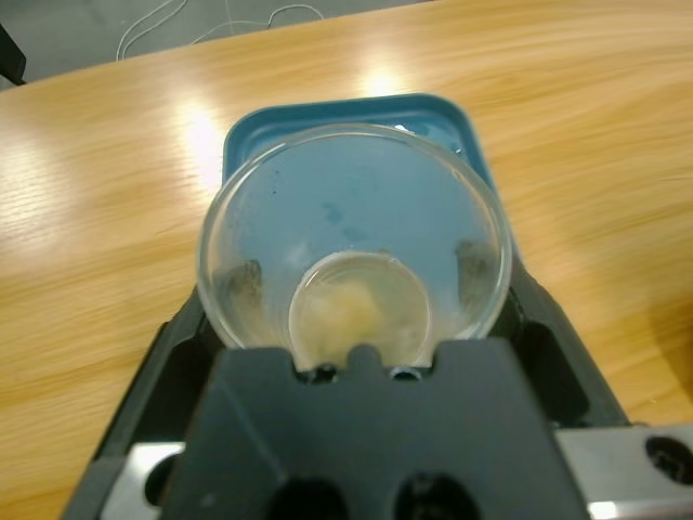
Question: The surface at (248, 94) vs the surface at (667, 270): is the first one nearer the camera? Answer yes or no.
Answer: no

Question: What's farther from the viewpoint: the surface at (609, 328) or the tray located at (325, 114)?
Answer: the tray located at (325, 114)

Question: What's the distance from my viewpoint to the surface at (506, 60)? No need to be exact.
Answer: around 27 cm

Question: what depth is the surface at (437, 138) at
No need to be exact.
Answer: around 23 cm

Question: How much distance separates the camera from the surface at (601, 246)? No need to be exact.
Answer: around 20 cm

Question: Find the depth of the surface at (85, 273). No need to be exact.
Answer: around 19 cm

